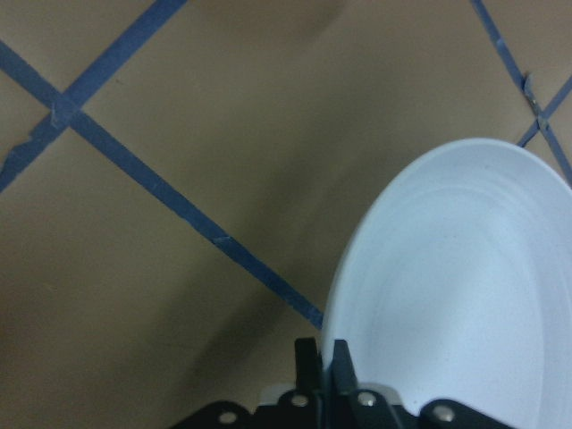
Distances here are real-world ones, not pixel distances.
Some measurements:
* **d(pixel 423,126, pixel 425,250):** 113 millimetres
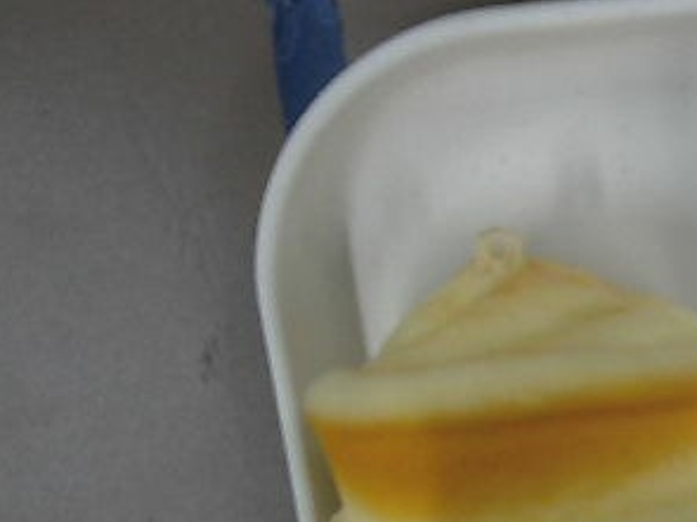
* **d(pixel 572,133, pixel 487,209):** 16 millimetres
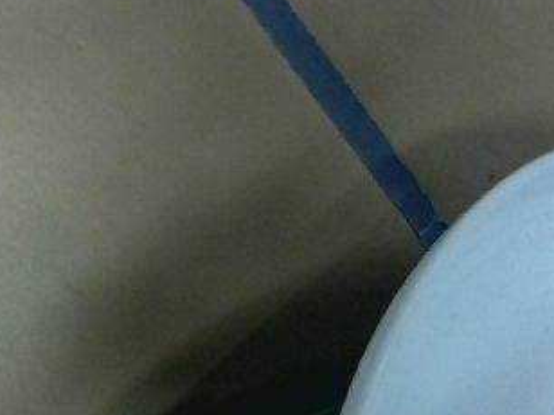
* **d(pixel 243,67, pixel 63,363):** 95 millimetres
